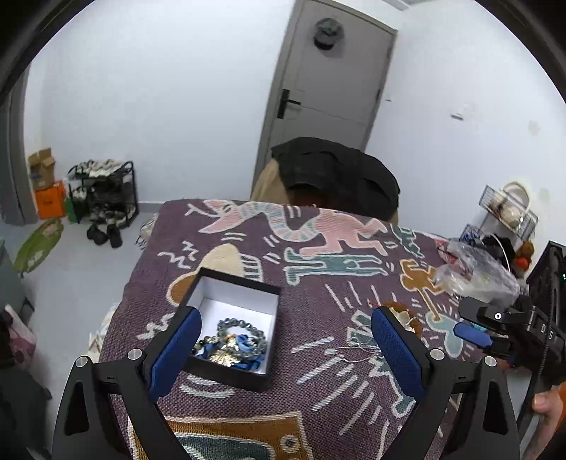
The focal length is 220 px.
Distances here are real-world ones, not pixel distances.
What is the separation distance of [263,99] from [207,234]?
1381 mm

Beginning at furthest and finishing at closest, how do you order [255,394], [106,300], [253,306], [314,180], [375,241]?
[106,300]
[314,180]
[375,241]
[253,306]
[255,394]

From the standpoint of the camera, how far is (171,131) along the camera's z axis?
130.6cm

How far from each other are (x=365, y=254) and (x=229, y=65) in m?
1.541

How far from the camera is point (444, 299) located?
1.283ft

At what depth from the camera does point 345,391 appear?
0.214m

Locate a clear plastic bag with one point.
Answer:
(478, 269)

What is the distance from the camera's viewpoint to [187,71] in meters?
1.050

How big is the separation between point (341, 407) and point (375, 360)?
0.296 ft

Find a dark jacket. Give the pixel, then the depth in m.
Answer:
(336,173), 0.693 m

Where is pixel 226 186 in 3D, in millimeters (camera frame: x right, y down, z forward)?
(-478, -490, 1697)

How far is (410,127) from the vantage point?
3.730 ft

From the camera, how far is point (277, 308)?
237 millimetres

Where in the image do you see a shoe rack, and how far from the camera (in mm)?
(103,191), 1236 mm

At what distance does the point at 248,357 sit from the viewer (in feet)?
0.677

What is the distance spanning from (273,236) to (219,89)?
1397mm

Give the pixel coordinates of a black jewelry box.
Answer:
(230, 329)

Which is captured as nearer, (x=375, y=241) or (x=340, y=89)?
(x=375, y=241)

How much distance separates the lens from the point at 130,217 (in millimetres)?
1468

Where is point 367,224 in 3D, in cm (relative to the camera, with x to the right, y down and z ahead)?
(21.3, -5.7, 53.3)

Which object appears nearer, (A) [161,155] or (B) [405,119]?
(B) [405,119]
